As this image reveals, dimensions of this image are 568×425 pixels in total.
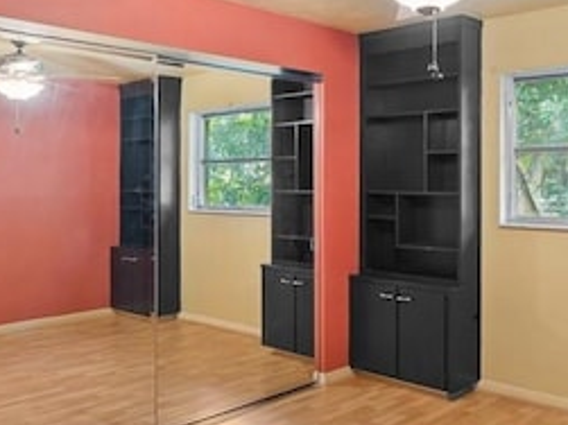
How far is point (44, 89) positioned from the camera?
13.8 ft

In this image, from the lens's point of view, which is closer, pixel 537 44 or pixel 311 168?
pixel 537 44

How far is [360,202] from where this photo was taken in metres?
4.98

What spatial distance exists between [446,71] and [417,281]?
151 centimetres

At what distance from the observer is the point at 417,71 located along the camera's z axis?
182 inches

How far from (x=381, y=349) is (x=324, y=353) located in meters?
0.41

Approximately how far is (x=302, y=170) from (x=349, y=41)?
104 centimetres

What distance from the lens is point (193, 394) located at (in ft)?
14.7

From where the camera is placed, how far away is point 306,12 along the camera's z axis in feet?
14.0

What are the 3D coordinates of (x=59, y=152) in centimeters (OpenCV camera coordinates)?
(-144, -41, 451)

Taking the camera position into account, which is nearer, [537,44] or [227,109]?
[537,44]

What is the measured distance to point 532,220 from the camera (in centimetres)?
419

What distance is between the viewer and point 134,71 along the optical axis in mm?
4001

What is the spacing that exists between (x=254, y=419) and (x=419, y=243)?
1.76 m

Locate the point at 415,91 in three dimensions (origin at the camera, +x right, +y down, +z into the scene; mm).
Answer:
(1003, -914, 4753)

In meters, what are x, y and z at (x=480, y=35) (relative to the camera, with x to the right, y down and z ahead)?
(1.39, -1.24, 4.34)

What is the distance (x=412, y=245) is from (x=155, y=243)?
1868 mm

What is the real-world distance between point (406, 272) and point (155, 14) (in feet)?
8.40

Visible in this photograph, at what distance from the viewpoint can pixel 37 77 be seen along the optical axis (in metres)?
4.11

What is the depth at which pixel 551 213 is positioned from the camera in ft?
13.6
